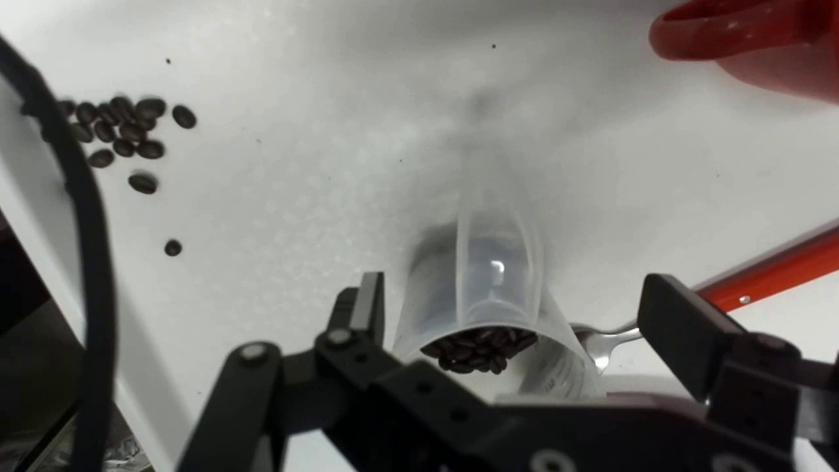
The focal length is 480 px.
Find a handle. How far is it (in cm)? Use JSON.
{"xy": [808, 261], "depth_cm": 23.4}
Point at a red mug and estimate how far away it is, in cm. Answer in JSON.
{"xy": [770, 38], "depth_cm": 13.9}
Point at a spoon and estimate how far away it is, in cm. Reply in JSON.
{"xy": [598, 341], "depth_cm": 26.6}
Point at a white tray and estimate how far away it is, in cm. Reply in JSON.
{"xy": [339, 90], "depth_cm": 21.2}
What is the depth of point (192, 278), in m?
0.255
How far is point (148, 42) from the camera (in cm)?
20.4
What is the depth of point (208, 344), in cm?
27.4
